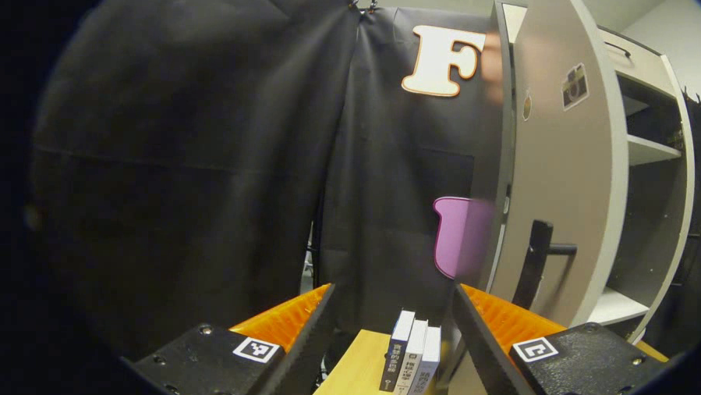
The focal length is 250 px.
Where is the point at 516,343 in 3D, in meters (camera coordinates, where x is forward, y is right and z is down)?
(0.068, 0.062, 0.070)

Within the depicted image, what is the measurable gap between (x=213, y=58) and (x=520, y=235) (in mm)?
520

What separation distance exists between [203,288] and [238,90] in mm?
374

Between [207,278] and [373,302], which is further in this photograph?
[373,302]

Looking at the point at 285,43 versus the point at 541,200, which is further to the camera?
the point at 285,43

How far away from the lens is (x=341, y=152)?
0.697 metres

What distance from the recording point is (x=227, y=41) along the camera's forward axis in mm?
296

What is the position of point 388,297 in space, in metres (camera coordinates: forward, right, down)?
(0.729, 0.108, 0.364)

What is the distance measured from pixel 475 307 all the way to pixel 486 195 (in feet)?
1.075

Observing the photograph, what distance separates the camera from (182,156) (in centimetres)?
30.0

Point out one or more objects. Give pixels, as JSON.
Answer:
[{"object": "cabinet", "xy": [647, 151]}]

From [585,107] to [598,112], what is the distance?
0.021m

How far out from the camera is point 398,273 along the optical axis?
2.356 ft

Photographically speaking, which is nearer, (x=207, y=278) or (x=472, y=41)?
(x=207, y=278)

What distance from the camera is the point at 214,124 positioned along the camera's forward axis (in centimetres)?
33.6

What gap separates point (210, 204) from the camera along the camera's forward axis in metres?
0.356

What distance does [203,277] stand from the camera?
1.122 feet

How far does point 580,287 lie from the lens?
9.8 cm
